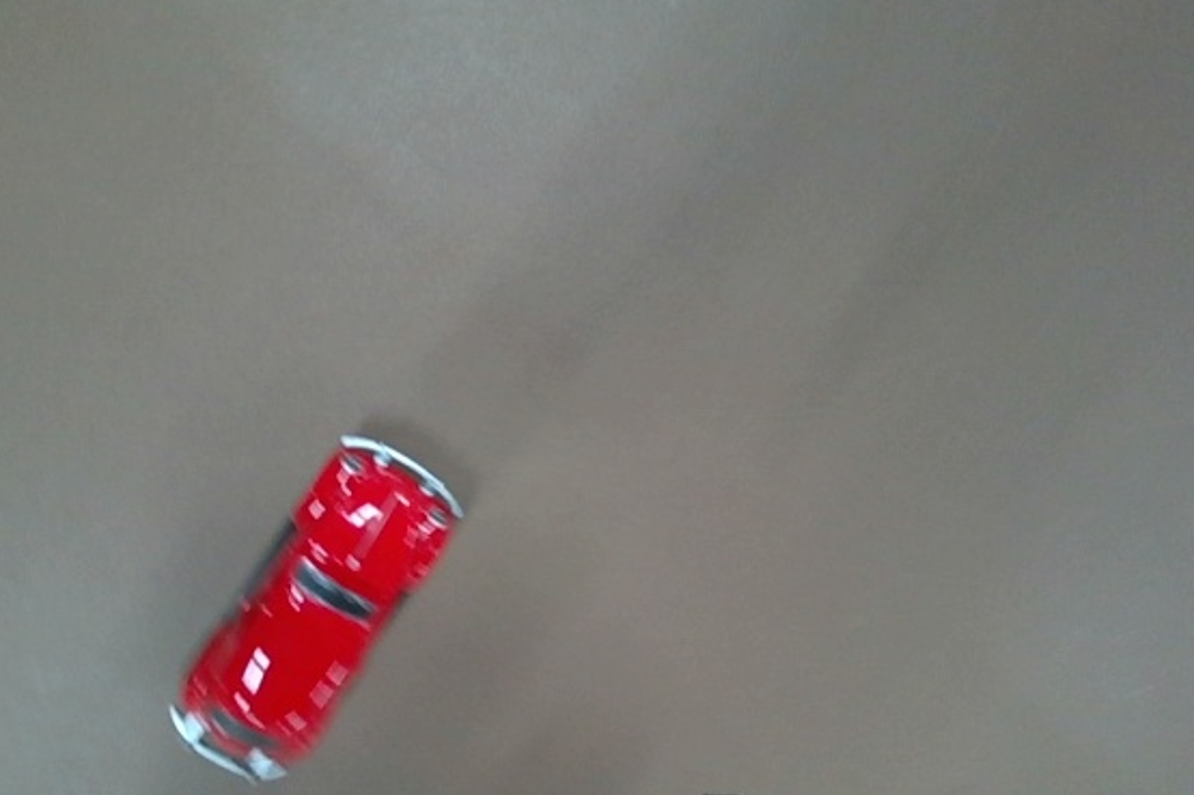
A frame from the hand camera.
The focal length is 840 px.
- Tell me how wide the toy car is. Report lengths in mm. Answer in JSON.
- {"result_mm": 41}
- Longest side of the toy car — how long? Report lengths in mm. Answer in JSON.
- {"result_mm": 114}
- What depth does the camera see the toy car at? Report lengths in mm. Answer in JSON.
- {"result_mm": 248}
